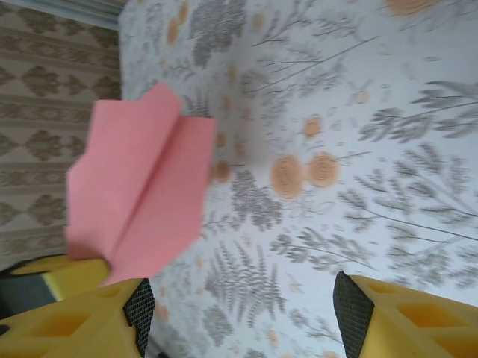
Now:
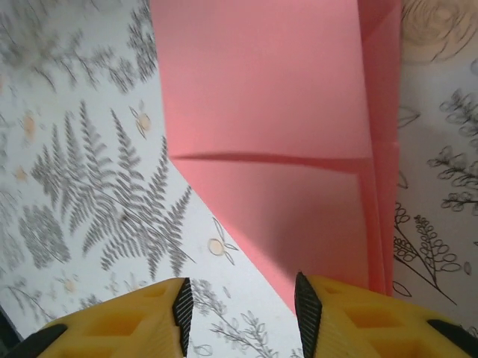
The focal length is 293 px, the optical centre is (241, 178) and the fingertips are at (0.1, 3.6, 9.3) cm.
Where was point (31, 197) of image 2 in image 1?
[206, 302]
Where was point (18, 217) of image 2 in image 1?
[201, 318]
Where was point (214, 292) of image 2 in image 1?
[301, 313]
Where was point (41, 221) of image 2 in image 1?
[214, 315]
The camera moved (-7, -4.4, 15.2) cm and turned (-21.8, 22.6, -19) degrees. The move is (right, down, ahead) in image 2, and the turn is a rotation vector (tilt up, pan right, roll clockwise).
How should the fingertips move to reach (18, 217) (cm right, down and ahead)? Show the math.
Same point in image 1: (201, 318)
Lens distortion: small
Corrected for the turn = (201, 318) rotated by (21.8, -22.6, 19) degrees = (50, 168)
Shift in y = 168 - 217 = -49 px
Pixels from centre = 168 - 178 = -10 px
Depth = (focal length * move down - pixels from centre * move ahead) / shift = (293 * (-4.4) - (-10) * 15.2) / (-49) = (-1289.2 - (-152)) / (-49) = -1137.2 / (-49) = 23.2 cm
Right of the camera ~ -17.9 cm
Down from the camera ~ 3.1 cm
Offset = (right, down, depth) - fingertips = (-17.9, 3.1, 23.2) - (0.1, 3.6, 9.3) = (-18.0, -0.5, 13.9) cm
Between the fingers? no
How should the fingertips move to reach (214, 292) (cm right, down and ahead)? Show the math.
Same point in image 1: (301, 313)
Lens distortion: small
Corrected for the turn = (301, 313) rotated by (21.8, -22.6, 19) degrees = (158, 187)
Shift in y = 187 - 292 = -105 px
Pixels from centre = 187 - 178 = 9 px
Depth = (focal length * move down - pixels from centre * move ahead) / shift = (293 * (-4.4) - 9 * 15.2) / (-105) = (-1289.2 - 136.8) / (-105) = -1426 / (-105) = 13.6 cm
Right of the camera = (x - centre x) * depth / focal length = (214 - 241) * 13.6 / 293 = -1.3 cm
Down from the camera = (y - centre y) * depth / focal length = (292 - 178) * 13.6 / 293 = 5.3 cm
Offset = (right, down, depth) - fingertips = (-1.3, 5.3, 13.6) - (0.1, 3.6, 9.3) = (-1.4, 1.7, 4.3) cm
Between the fingers? no
